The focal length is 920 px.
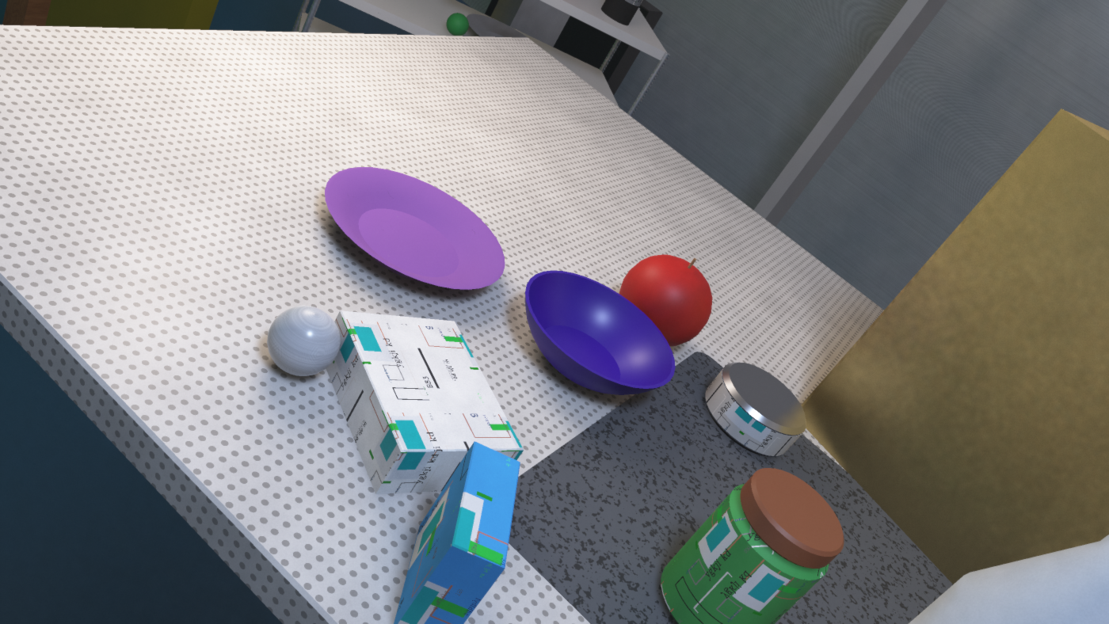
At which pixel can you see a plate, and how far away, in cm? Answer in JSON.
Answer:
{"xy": [414, 228], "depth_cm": 76.5}

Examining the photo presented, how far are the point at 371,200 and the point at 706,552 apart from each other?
0.398m

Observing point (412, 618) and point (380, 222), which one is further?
point (380, 222)

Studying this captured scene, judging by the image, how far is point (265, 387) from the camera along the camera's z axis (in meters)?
0.543

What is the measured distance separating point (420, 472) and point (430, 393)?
0.051 m

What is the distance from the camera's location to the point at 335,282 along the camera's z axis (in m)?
0.658

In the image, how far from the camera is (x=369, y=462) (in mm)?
528

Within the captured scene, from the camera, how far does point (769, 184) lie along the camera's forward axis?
356.7cm

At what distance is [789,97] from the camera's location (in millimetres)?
3458

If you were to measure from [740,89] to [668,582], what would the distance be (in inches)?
126.62

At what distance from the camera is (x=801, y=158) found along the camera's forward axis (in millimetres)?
2287

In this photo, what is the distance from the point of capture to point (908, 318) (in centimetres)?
78.0

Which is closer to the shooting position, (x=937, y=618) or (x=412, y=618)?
(x=937, y=618)

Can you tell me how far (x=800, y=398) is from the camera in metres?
0.890

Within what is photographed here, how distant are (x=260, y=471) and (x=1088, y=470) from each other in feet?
1.948

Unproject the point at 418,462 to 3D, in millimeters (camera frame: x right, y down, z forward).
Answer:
(-76, 84, 517)

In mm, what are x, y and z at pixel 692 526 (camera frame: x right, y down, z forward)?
(97, 150, 646)

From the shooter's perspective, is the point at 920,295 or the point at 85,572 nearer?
the point at 920,295
